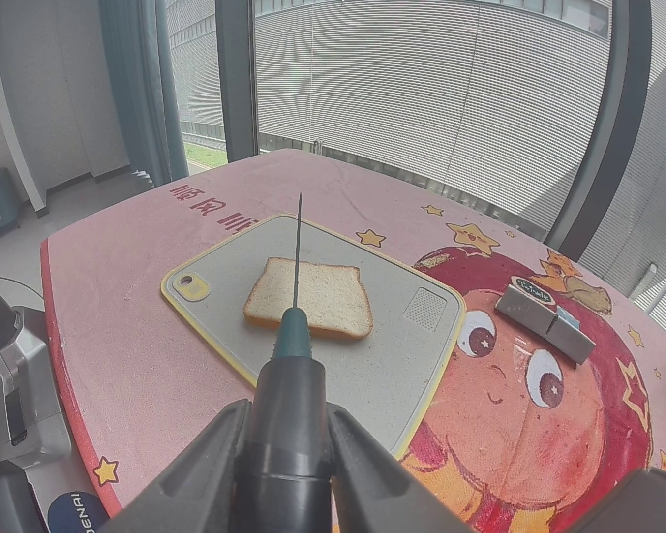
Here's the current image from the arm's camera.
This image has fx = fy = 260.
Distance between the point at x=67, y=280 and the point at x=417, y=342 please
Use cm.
around 37.7 cm
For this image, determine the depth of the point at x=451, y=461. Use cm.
around 13.8 cm
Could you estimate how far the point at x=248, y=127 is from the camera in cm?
around 112.7 cm
